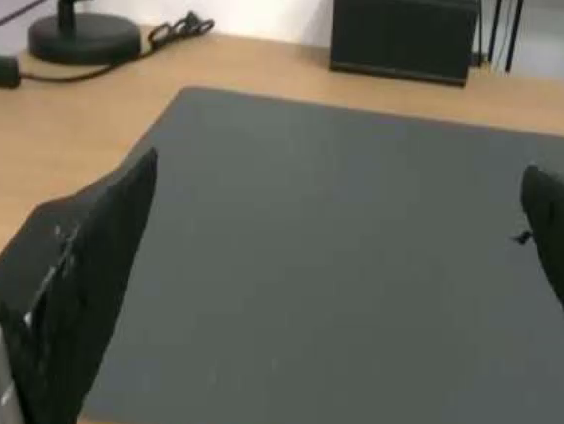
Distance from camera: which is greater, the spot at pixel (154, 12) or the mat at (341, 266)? spot at pixel (154, 12)
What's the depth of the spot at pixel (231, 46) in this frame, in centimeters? 74.6
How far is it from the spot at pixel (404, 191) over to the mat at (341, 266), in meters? 0.115
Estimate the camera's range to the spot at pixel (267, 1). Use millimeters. 782
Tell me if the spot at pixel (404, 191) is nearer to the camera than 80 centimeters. Yes.
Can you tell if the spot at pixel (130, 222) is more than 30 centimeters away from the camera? No.
